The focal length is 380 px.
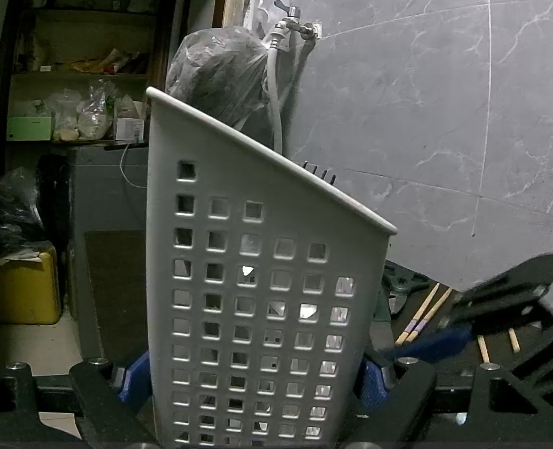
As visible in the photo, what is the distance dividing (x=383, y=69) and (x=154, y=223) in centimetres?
67.9

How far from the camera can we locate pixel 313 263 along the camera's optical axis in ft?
0.348

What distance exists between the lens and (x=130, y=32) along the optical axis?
184.1 centimetres

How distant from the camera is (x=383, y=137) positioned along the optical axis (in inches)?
26.57

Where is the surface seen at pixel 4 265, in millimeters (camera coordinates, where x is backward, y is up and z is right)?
(-1332, -159, -1161)

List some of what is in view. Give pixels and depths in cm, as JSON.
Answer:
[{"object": "upright white perforated utensil holder", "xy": [255, 289], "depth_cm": 10.7}]

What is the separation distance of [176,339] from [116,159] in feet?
3.858

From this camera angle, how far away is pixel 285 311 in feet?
0.355

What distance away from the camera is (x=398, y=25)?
2.035ft

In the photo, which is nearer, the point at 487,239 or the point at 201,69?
the point at 487,239

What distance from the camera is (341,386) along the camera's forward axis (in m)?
0.113

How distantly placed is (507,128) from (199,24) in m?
1.505

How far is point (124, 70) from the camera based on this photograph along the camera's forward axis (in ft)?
6.044

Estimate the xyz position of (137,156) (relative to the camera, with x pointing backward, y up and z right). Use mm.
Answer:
(-1181, 227, -448)

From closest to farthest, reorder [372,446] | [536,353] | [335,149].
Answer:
[372,446]
[536,353]
[335,149]

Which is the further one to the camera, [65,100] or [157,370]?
[65,100]

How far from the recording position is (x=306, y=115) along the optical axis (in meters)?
0.887

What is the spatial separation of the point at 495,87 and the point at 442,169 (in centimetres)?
16.3
